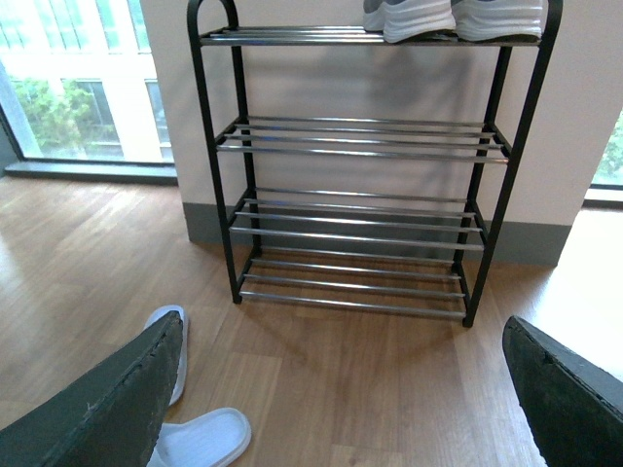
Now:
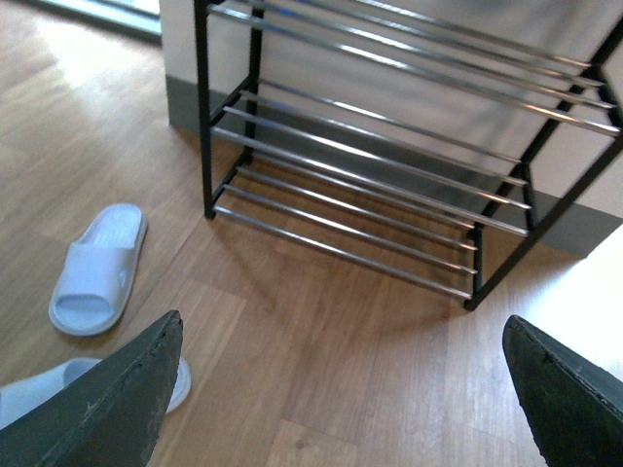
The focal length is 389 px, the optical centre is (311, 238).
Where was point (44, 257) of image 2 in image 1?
hidden
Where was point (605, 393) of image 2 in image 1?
on the gripper
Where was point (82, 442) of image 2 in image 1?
on the gripper
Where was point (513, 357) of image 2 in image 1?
on the gripper
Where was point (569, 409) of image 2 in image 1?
on the gripper
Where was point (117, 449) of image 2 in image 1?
on the gripper
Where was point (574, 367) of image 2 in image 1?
on the gripper
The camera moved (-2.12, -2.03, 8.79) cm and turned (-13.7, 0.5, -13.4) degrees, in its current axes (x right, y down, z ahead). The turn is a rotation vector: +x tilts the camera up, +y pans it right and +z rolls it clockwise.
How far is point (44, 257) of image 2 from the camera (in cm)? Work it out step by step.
In image 1: hidden, so can't triangulate
Depth by eye ≈ 62.0 cm
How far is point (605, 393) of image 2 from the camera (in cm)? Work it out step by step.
In image 1: it moves with the camera, so can't triangulate
Depth by eye ≈ 7.0 cm
